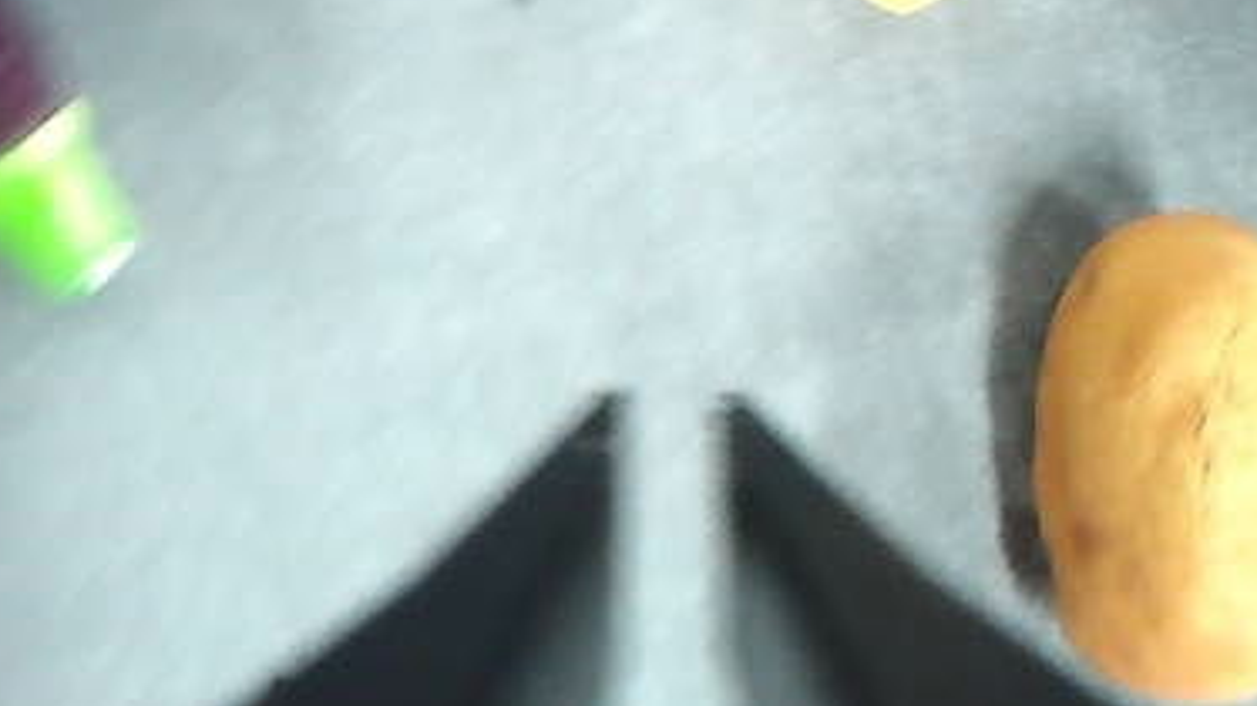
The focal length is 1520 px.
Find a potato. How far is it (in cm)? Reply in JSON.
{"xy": [1201, 428], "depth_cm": 27.1}
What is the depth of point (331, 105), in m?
0.249
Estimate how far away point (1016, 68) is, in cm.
32.5
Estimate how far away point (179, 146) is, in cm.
23.7
